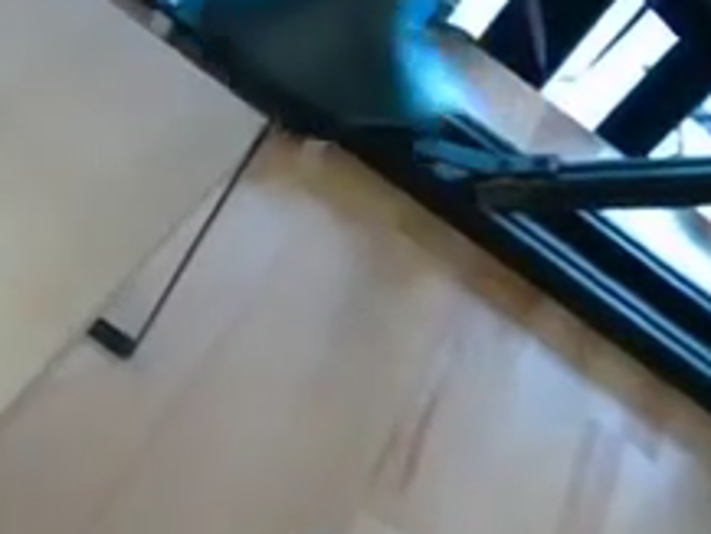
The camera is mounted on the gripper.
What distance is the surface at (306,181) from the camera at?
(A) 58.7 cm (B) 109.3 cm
(A) 58.7 cm
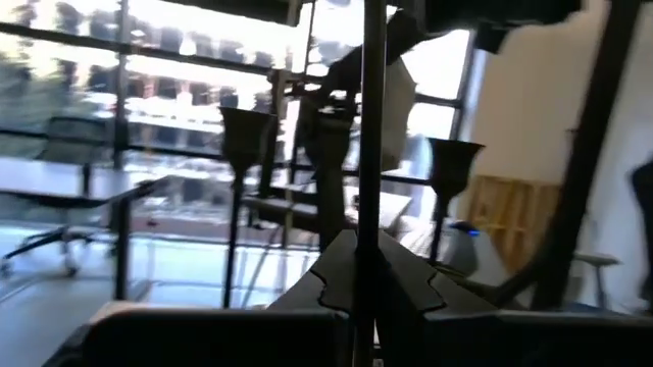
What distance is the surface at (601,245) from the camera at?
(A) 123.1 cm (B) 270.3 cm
(B) 270.3 cm
